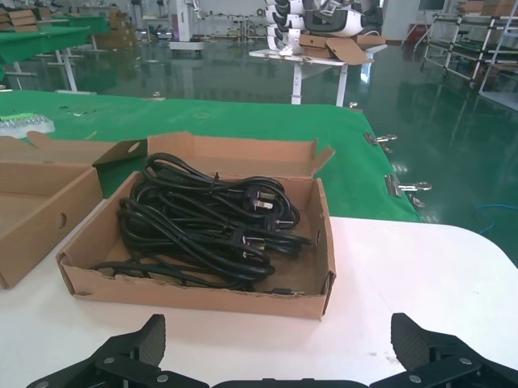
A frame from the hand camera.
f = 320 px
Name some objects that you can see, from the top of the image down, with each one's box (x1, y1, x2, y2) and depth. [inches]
- cardboard box: [38, 7, 52, 20]; 137.2 in
- cardboard box: [9, 10, 34, 20]; 101.9 in
- metal shelf rack: [422, 14, 518, 88]; 136.4 in
- green tablecloth: [53, 15, 110, 35]; 187.3 in
- cardboard box: [11, 15, 37, 27]; 103.8 in
- cardboard box: [15, 25, 40, 32]; 103.1 in
- green tablecloth: [0, 26, 90, 67]; 92.0 in
- cardboard box: [299, 34, 374, 65]; 63.2 in
- cardboard box: [352, 35, 386, 50]; 67.6 in
- green tablecloth: [0, 91, 418, 221]; 20.4 in
- cardboard box: [0, 132, 146, 289]; 17.7 in
- cardboard box: [57, 133, 336, 319]; 12.4 in
- metal binder clip: [363, 133, 397, 154]; 26.5 in
- black power cable: [92, 154, 312, 291]; 14.3 in
- metal binder clip: [385, 174, 432, 197]; 19.6 in

